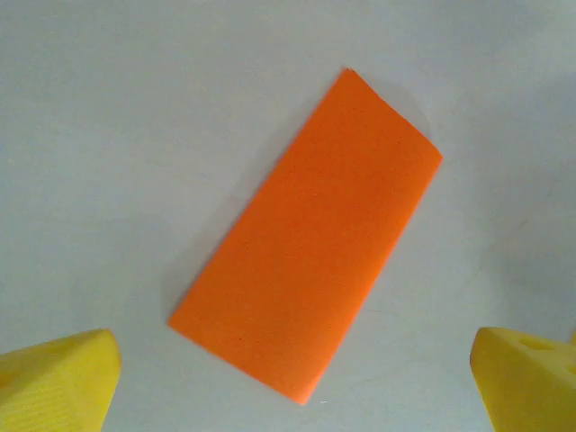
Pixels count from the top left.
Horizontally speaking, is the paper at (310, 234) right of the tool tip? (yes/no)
Yes.
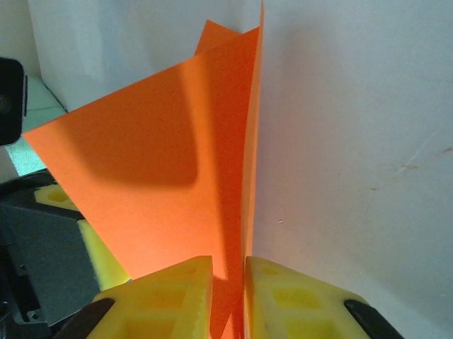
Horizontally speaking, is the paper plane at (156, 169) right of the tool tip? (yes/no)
No.
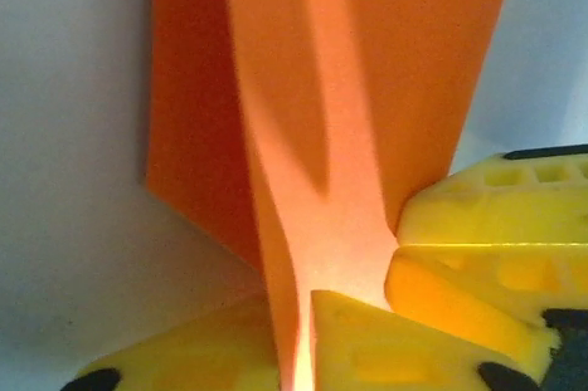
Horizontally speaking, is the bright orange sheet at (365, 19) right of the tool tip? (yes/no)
Yes.
